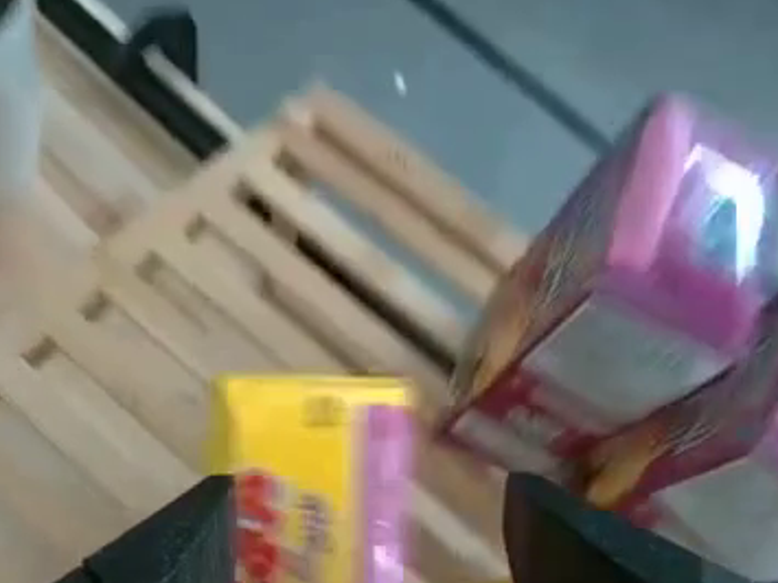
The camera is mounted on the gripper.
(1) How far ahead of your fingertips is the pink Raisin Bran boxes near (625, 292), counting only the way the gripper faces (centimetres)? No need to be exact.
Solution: About 7 cm.
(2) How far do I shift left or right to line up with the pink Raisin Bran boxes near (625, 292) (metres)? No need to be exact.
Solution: Right 0.06 m.
